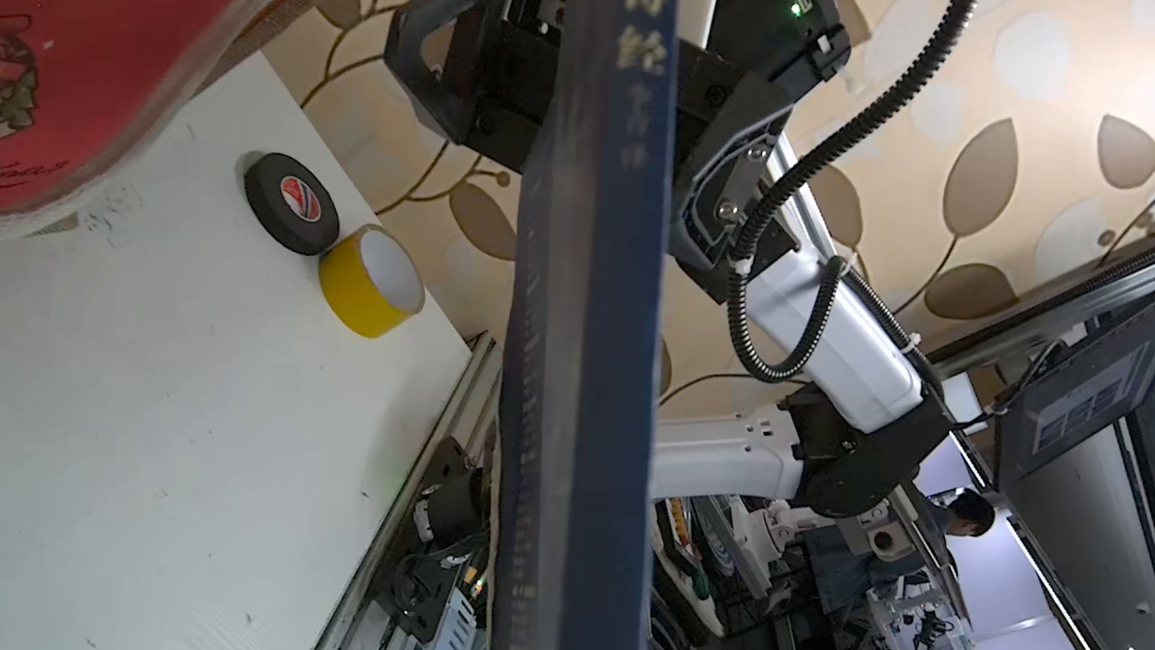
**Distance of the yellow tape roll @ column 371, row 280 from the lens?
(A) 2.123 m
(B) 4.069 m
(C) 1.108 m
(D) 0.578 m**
(D) 0.578 m

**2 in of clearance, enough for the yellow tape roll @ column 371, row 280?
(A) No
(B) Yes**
(A) No

